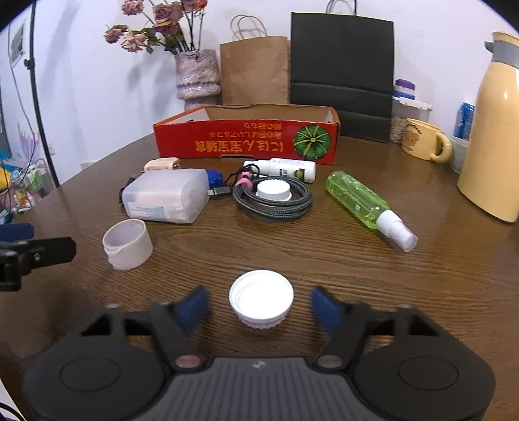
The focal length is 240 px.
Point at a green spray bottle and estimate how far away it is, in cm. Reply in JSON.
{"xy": [363, 202], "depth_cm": 22.6}
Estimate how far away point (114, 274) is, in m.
0.189
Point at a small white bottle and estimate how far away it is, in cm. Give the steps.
Pixel: (281, 169)
Edge pixels: (243, 165), (315, 173)
Size in pixels = √((315 - 243)² + (173 - 165)²) = 72 px
Real size ≈ 9.3 cm
Distance = focal length · real size / size in pixels = 240 · 9.3 / 72 = 31.0 cm
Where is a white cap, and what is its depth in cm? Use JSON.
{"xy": [261, 300], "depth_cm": 15.0}
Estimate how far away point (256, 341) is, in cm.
14.2
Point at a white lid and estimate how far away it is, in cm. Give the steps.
Pixel: (272, 196)
Edge pixels: (257, 188), (290, 191)
Size in pixels = √((290 - 257)² + (191 - 188)²) = 33 px
Real size ≈ 3.8 cm
Distance = focal length · real size / size in pixels = 240 · 3.8 / 33 = 27.6 cm
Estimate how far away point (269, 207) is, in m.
0.251
